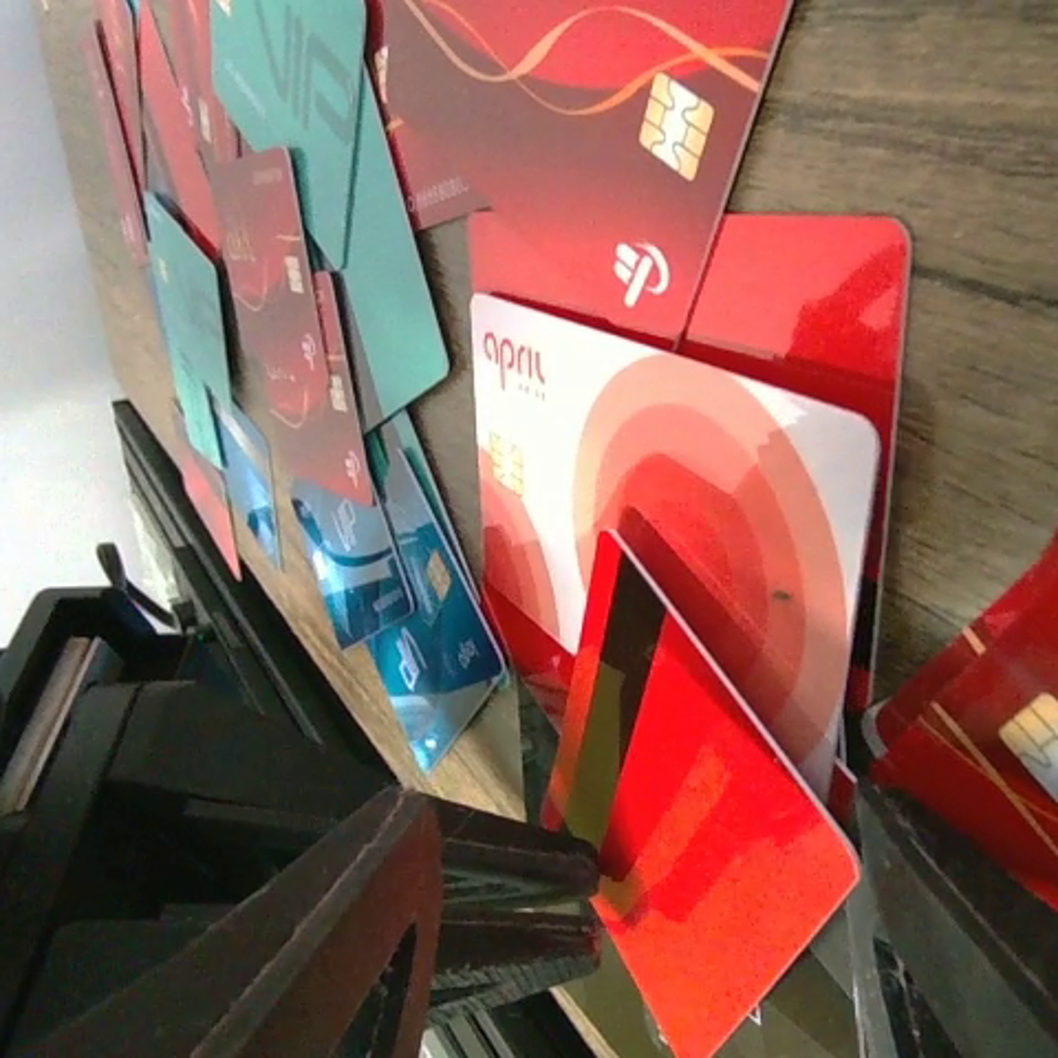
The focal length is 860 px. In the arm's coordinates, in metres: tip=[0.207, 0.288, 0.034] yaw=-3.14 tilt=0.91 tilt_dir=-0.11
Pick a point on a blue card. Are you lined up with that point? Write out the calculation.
Blue card: at (404, 607)
Spot straight below the gripper: (768, 775)
Error right in the image ≈ -0.121 m
Error up in the image ≈ -0.023 m (measured in the arm's xy plane; from this camera angle, the point appears above the landing spot)
Image right, in the arm's axes = (cos(yaw), sin(yaw)) = (cos(-3.14), sin(-3.14)) = (-1.000, -0.002)
Image up, in the arm's axes = (-sin(yaw), cos(yaw)) = (0.002, -1.000)
Move = error right * image right + error up * image up = -0.121 * (-1.000, -0.002) + (-0.023) * (0.002, -1.000) = (0.121, 0.023) m
Goal = tip + move = (0.207, 0.288) + (0.121, 0.023) = (0.328, 0.311) m
Length of the move = sqrt(0.121^2 + 0.023^2) = 0.123 m
Lined up (within 0.02 m)? 0.123 >= 0.02, so no
